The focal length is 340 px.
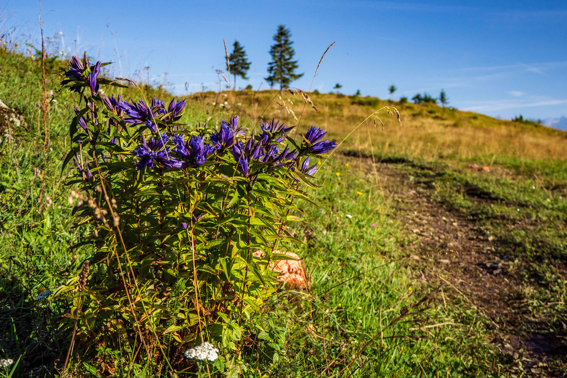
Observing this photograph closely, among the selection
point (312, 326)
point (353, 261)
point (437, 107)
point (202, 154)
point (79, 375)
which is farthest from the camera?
point (437, 107)

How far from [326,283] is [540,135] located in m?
23.4

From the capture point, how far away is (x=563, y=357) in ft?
9.29

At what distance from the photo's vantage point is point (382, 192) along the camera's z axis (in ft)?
18.9

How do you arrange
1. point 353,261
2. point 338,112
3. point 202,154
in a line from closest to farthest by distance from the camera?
point 202,154
point 353,261
point 338,112

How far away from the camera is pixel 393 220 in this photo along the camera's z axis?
17.3 feet

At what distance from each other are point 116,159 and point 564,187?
9.13m

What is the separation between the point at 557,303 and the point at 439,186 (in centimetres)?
403

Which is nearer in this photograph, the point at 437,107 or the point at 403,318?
the point at 403,318

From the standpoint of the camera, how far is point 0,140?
332 centimetres

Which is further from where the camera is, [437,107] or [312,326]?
[437,107]

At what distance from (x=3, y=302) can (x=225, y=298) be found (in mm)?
1609

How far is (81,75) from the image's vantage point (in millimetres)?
1345

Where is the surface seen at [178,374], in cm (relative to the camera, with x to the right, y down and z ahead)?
(-52, 92, 169)

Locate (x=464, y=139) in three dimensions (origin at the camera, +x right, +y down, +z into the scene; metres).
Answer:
(7.53, -2.04, 13.96)

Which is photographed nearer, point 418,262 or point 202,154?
point 202,154

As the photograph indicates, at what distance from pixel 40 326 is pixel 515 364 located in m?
3.40

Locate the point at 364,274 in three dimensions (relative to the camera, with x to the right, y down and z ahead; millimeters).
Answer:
(795, 845, 3320)

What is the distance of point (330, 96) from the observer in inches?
1434

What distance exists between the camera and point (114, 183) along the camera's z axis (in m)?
1.54

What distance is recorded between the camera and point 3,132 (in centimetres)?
344

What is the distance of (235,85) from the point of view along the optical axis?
3.37m

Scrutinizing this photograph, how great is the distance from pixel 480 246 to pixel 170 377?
464 centimetres
